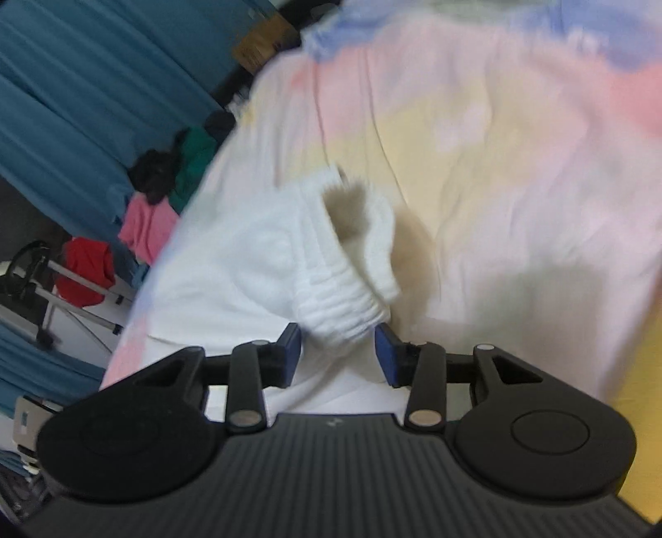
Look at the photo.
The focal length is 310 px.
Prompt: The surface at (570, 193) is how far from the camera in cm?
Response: 19.7

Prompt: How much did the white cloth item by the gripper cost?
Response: Can't tell from the photo.

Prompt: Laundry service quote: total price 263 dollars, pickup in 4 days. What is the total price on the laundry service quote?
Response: The total price is 263 dollars.

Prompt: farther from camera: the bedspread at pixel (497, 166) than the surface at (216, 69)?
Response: No

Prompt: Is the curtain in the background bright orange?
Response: No, the curtain is blue.

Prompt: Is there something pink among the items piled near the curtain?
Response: Yes, there is.

